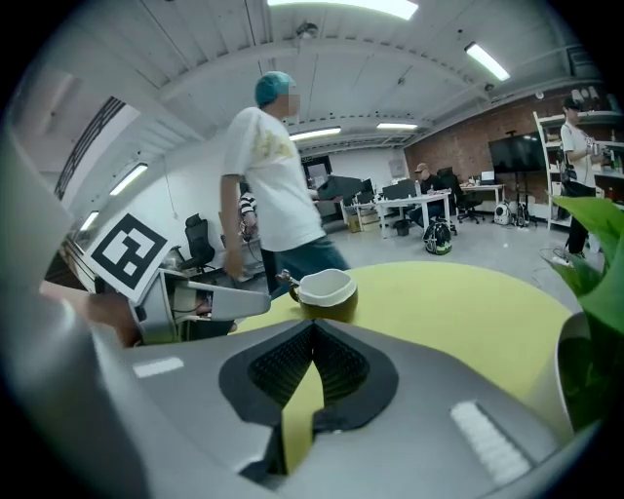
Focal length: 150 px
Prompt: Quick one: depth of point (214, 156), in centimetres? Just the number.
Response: 200.3

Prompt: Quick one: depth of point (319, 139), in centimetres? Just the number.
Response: 335.7

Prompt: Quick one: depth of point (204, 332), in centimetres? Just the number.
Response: 11.8

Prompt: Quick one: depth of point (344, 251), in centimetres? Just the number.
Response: 269.1

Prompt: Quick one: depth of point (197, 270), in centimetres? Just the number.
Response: 194.1

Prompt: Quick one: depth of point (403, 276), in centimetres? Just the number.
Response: 29.8

